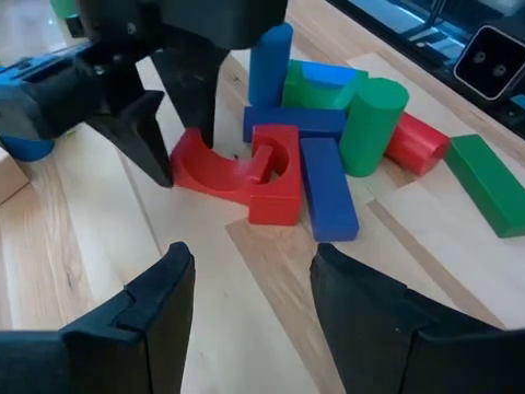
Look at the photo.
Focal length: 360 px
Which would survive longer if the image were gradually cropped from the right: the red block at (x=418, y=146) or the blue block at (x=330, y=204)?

the blue block

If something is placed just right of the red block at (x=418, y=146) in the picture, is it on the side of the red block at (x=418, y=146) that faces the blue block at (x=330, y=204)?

no

